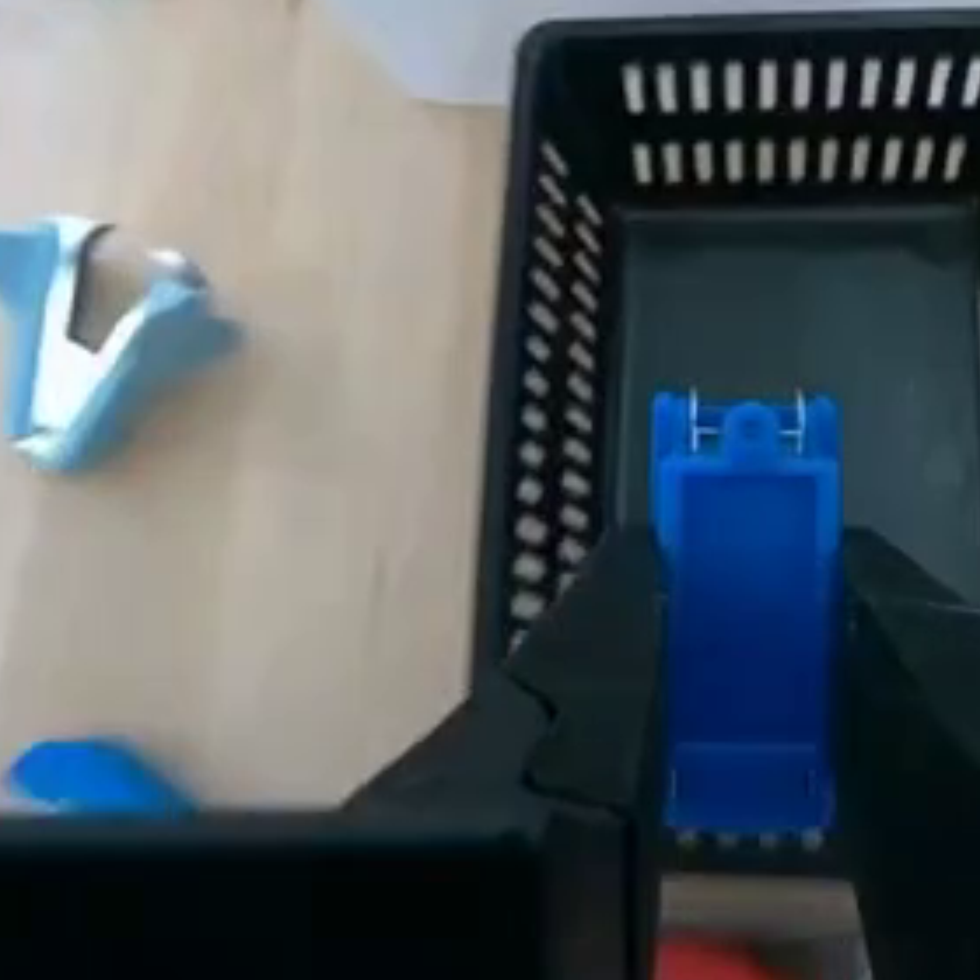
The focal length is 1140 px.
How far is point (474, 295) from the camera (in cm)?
26.7
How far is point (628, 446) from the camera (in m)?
0.251
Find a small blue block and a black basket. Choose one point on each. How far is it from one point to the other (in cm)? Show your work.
Small blue block: pixel (743, 456), depth ≈ 9.7 cm
Black basket: pixel (813, 187), depth ≈ 25.7 cm
Gap across the image ≈ 5.9 cm
Depth gap = 25.7 − 9.7 = 16.0 cm
Straight-line distance = √(gap across the image² + depth gap²) = √(5.9² + 16.0²) = 17.1 cm
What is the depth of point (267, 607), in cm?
24.9
